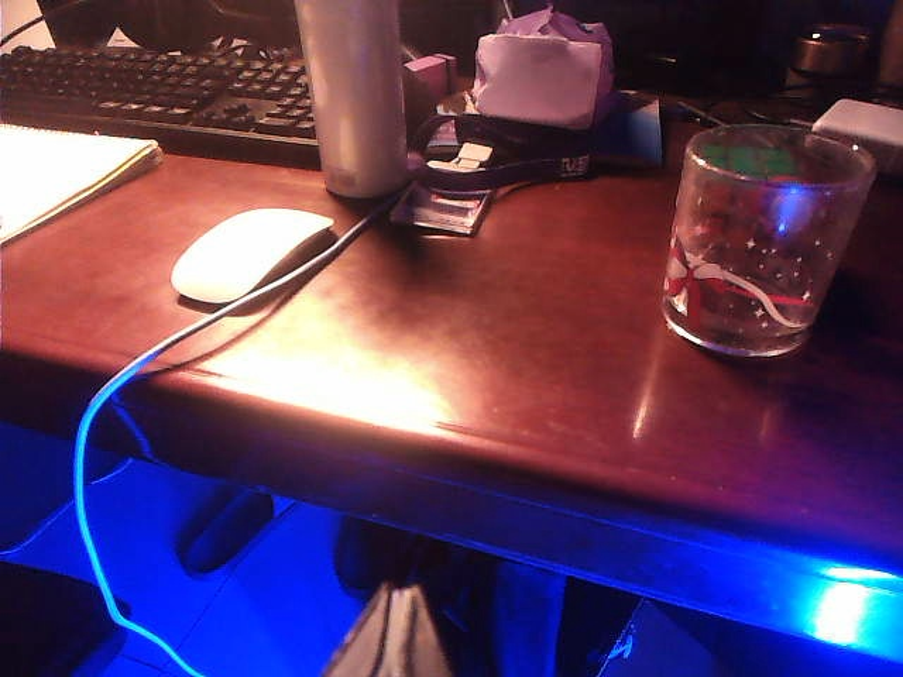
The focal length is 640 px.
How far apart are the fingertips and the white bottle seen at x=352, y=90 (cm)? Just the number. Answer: 39.8
